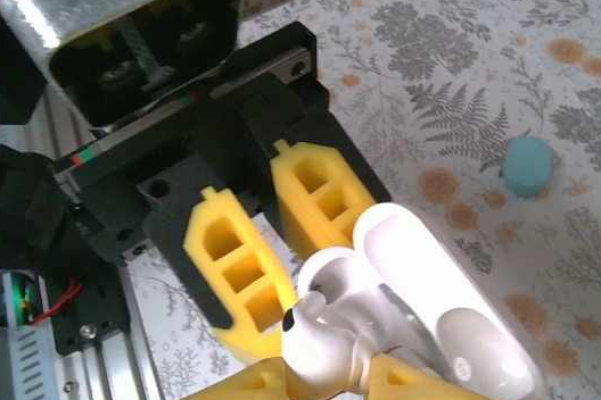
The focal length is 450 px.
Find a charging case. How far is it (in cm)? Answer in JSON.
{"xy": [401, 252], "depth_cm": 11.0}
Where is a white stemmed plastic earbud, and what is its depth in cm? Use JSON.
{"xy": [328, 357], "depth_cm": 8.4}
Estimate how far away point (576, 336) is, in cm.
36.8
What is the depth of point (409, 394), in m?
0.07
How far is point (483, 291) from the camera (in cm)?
10.0
